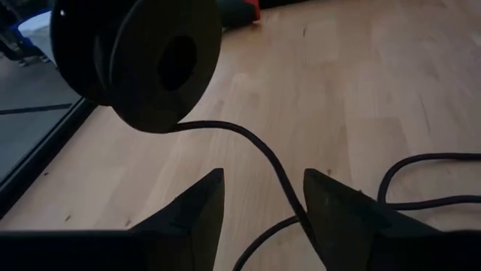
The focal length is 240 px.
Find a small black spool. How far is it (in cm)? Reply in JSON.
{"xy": [136, 48], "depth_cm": 9.0}
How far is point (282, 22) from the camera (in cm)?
38.9
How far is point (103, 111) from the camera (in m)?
0.35
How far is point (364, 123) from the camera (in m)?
0.22
